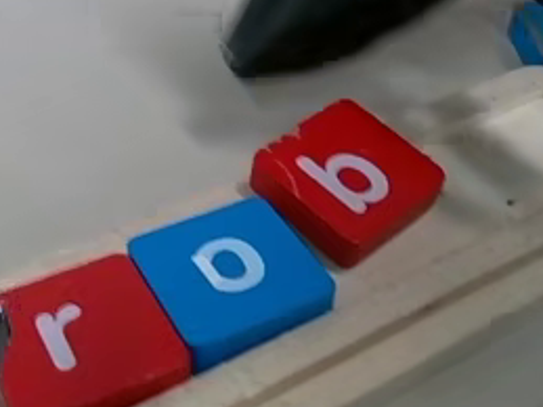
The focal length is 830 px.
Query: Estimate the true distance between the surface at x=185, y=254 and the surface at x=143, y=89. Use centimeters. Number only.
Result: 7
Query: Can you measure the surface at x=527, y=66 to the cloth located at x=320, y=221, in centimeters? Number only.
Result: No cloth in view
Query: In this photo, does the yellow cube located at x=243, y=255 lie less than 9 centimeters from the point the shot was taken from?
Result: Not visible
